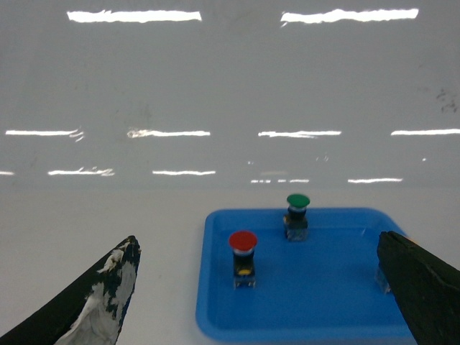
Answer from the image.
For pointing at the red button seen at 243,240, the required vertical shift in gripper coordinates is down.
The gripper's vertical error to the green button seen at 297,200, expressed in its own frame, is 20.4 centimetres down.
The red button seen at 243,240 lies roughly 28.3 centimetres from the fingertips.
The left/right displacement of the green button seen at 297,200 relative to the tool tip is 9.5 centimetres to the right.
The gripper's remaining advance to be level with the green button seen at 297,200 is 31.3 centimetres.
